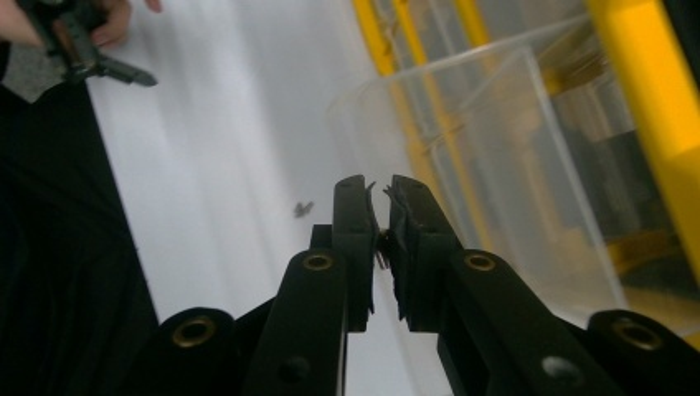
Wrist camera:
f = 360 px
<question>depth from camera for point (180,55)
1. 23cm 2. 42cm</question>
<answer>2.</answer>
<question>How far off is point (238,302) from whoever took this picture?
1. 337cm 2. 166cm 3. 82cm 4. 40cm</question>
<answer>4.</answer>
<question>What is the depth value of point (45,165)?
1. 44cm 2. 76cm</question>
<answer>1.</answer>
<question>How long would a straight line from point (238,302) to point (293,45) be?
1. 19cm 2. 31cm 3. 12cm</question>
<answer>2.</answer>
